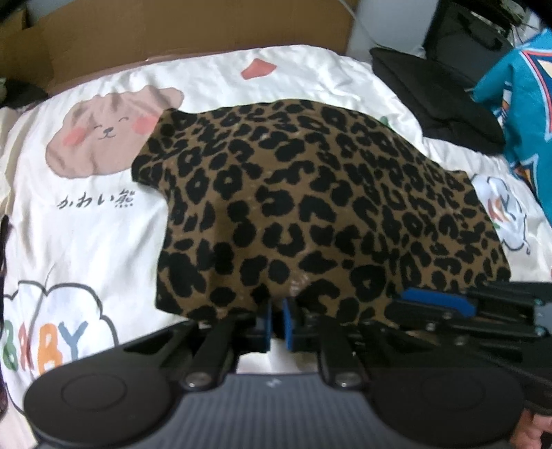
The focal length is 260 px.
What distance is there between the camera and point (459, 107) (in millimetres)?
305

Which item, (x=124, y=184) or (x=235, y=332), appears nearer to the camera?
(x=235, y=332)

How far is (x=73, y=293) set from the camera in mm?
153

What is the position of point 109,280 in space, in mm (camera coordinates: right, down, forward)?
(-121, 26, 162)

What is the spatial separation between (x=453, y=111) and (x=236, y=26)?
414 millimetres

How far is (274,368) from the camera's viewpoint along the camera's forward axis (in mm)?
138

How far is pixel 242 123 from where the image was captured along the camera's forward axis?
18.5cm

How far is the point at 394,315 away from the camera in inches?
5.35

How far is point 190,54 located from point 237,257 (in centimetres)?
48.3

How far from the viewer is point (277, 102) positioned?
19.6cm

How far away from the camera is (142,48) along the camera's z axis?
36.4 cm

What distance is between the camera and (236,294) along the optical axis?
0.14 meters

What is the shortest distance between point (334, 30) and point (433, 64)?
226mm

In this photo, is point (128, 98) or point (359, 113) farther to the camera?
point (128, 98)

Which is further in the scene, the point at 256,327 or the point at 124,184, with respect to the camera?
the point at 124,184

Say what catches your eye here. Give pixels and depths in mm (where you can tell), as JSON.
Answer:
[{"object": "teal patterned cloth", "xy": [524, 103]}, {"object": "black folded garment", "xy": [431, 93], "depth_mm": 311}, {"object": "leopard-print garment", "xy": [310, 207], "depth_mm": 146}, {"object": "white cartoon-print bedsheet", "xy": [86, 225], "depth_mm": 181}]

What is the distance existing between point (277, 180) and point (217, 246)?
5.4 cm

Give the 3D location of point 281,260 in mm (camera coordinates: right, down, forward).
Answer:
(5, 9, 140)
